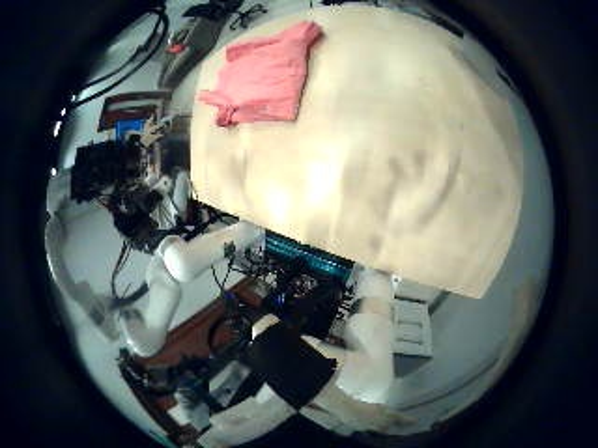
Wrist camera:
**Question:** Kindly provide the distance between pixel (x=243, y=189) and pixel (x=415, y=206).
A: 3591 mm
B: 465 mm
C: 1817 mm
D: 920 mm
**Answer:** B

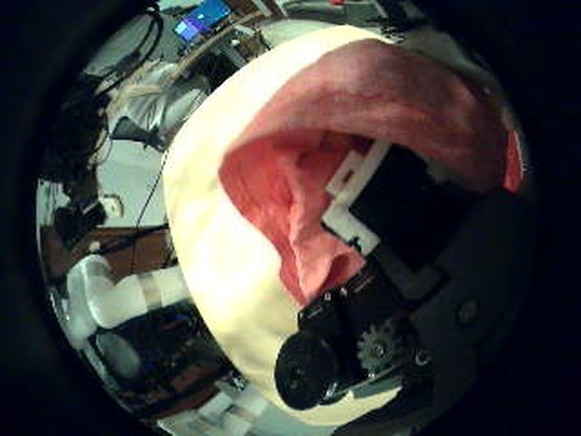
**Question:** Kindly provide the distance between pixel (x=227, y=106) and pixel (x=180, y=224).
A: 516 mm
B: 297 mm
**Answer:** B

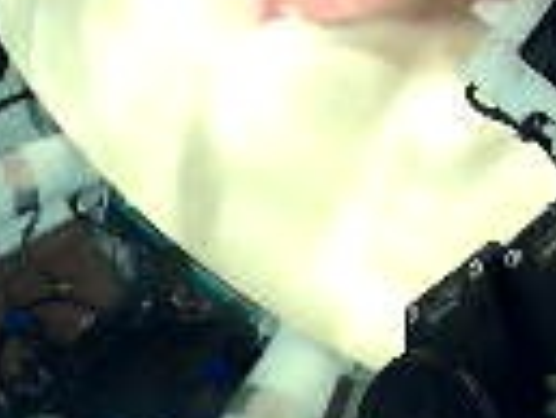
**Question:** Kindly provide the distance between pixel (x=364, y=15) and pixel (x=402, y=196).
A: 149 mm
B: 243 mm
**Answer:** A

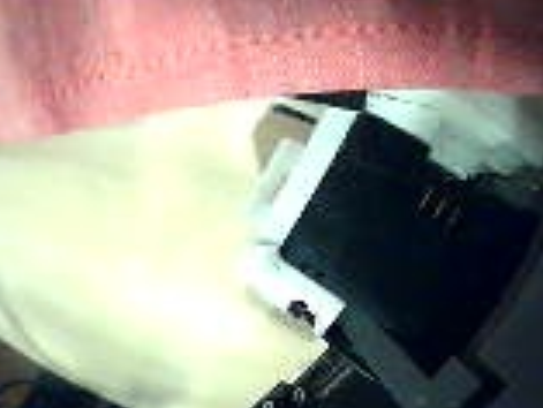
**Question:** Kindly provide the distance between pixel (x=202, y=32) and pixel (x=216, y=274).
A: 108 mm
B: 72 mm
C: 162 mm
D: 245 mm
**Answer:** B

